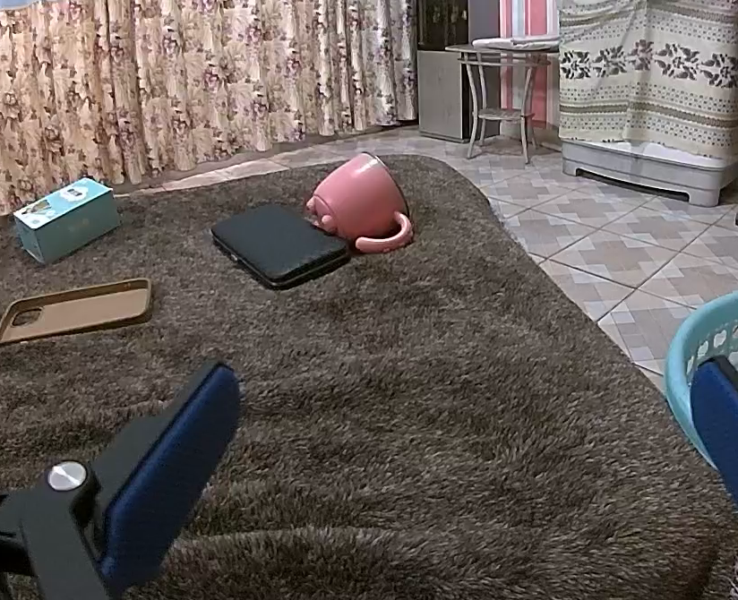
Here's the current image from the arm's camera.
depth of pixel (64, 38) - 2.0 m
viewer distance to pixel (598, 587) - 0.2 m
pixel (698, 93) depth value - 1.6 m
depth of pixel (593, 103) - 2.0 m
